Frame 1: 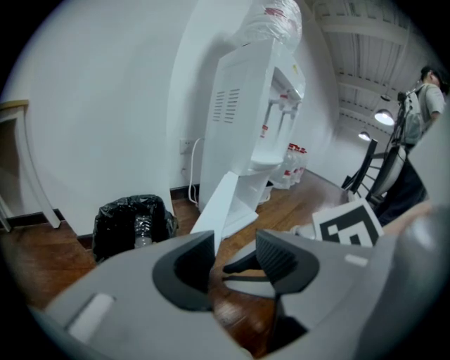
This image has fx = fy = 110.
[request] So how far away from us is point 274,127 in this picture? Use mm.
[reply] Roughly 361 mm
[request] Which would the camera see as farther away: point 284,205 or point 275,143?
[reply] Point 284,205
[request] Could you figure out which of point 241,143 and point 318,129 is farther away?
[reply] Point 318,129
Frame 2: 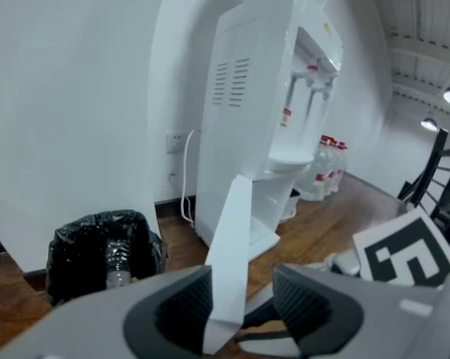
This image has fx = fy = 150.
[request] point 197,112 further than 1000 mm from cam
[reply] No
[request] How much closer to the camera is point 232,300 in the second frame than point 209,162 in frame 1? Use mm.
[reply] 356 mm
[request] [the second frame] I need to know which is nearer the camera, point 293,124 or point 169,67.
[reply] Point 293,124
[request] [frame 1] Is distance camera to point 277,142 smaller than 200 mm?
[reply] No
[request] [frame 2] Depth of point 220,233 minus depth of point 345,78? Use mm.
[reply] Roughly -910 mm
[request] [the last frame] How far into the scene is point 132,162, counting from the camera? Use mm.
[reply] Roughly 332 mm
